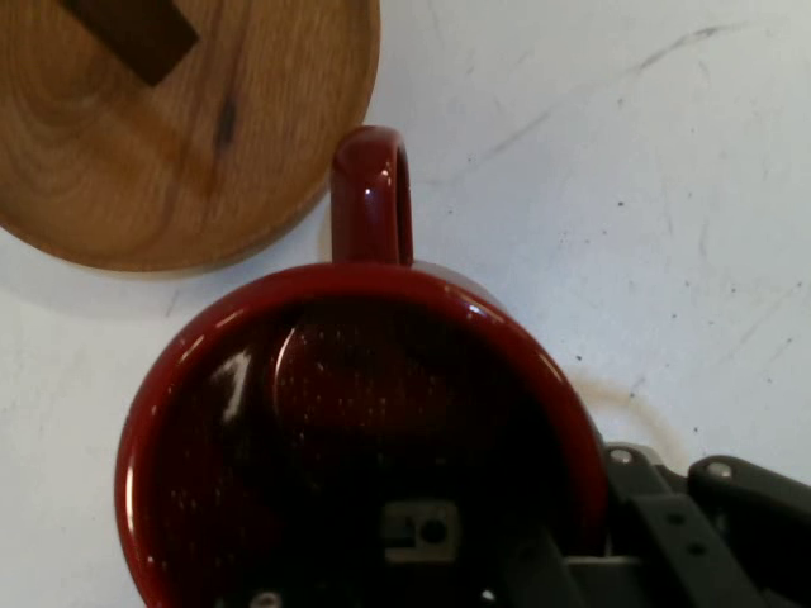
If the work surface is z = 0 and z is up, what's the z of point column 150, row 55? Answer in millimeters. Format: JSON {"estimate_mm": 19}
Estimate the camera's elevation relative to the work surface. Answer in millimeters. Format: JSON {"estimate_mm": 252}
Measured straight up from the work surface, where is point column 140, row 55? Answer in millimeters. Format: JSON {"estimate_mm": 22}
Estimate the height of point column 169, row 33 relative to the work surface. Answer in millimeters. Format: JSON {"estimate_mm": 19}
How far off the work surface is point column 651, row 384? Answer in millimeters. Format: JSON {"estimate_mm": 0}
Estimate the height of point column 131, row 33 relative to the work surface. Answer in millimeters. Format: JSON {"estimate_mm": 32}
